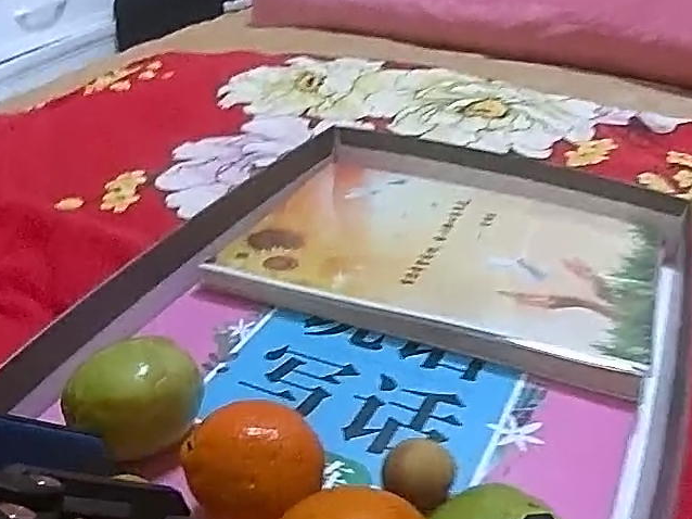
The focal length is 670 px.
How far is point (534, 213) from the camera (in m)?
0.353
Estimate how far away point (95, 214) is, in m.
0.363
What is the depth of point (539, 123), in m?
0.465
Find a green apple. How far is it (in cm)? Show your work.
Location: (132, 393)
Endpoints: (101, 440), (175, 343)
Apparent span = √((175 - 101)² + (440 - 343)²) = 122 px
Real span ≈ 4.1 cm
Depth = focal length · real span / apparent span = 670 · 4.1 / 122 = 22.5 cm
